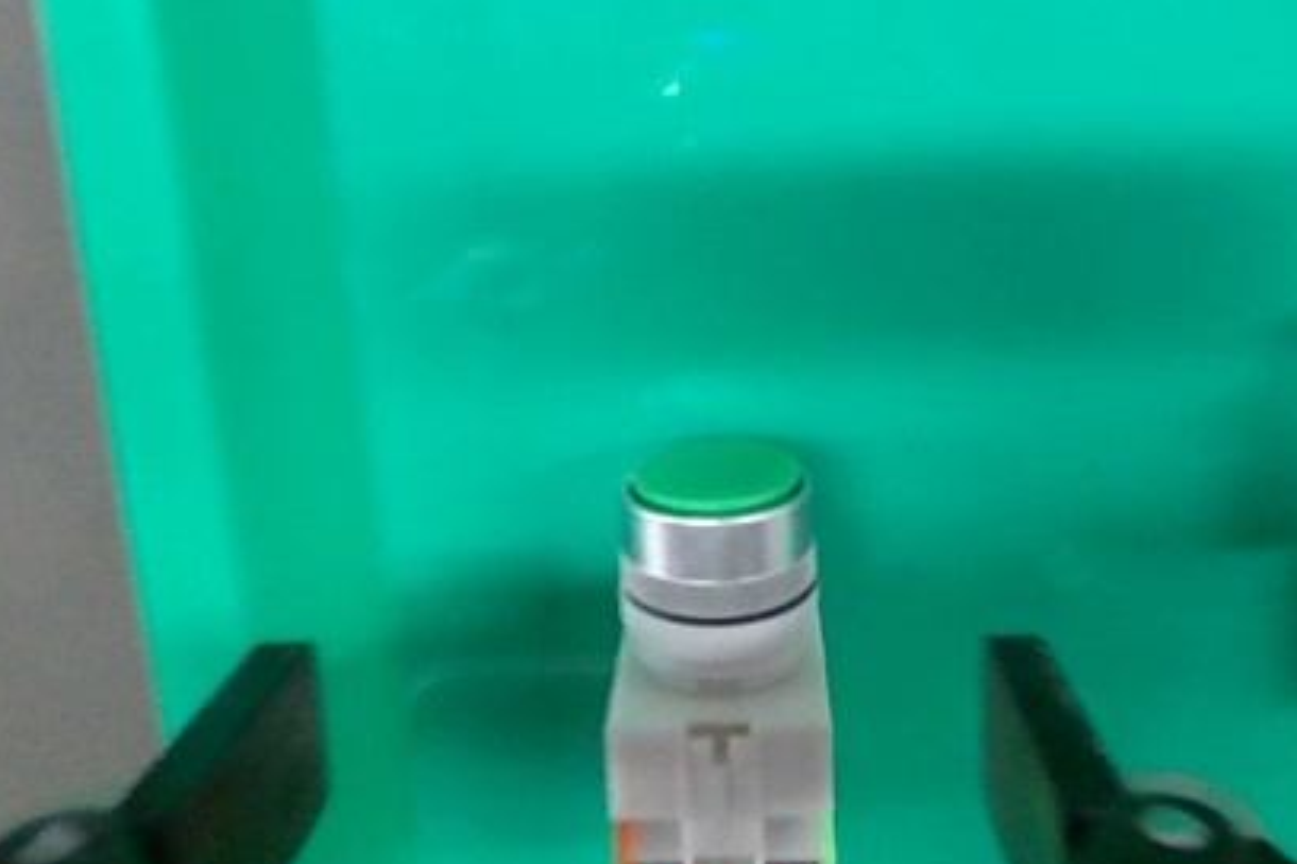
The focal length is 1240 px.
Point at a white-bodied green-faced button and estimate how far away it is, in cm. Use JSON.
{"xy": [718, 712], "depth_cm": 16.4}
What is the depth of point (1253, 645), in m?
0.196
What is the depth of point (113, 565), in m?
0.196
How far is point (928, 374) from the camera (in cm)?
18.7
